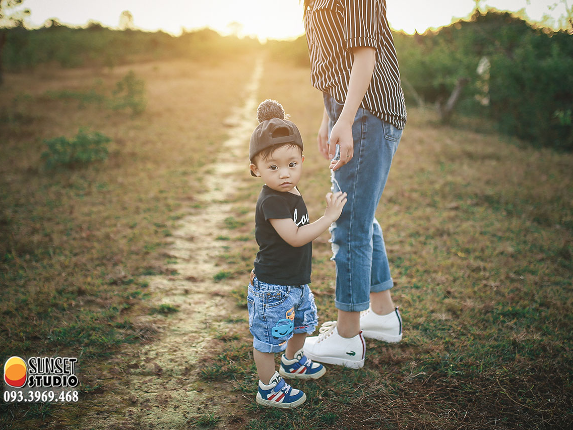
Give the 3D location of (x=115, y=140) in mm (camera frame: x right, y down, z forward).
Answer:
(-3257, -1424, 7432)

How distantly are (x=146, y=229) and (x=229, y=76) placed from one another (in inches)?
708

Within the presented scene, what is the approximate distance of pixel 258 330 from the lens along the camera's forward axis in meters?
1.71

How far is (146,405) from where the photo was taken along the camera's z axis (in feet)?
6.09

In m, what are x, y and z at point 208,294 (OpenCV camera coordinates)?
(-0.58, 0.59, 2.88)

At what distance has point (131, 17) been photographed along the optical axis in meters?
30.6

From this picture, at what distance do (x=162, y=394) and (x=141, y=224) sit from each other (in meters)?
2.50

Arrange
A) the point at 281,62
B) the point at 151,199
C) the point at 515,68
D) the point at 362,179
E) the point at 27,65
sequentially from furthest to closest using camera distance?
the point at 281,62
the point at 27,65
the point at 515,68
the point at 151,199
the point at 362,179

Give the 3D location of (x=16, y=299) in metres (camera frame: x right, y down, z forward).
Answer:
(-1.87, 0.59, 2.72)

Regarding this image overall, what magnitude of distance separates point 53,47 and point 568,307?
24.7m

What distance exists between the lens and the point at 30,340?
2.30 m

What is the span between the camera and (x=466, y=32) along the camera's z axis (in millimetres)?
10765

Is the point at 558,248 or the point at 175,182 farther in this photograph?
the point at 175,182

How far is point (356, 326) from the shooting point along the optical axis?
2.01m

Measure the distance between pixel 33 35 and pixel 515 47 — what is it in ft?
70.1

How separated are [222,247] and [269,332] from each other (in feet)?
6.76

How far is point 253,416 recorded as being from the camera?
178 centimetres

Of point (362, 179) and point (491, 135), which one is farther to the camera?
point (491, 135)

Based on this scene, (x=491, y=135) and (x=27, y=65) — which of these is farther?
(x=27, y=65)

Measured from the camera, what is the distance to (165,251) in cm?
354

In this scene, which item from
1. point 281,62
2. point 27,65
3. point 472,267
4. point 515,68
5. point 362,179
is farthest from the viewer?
point 281,62

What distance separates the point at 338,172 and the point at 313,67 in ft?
1.67

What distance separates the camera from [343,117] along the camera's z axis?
1591 mm
